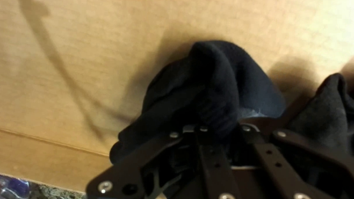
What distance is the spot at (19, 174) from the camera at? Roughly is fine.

Approximately 0.17 metres.

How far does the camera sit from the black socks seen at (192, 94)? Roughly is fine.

0.13 metres, roughly.

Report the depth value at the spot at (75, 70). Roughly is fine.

Roughly 0.16 metres from the viewpoint.

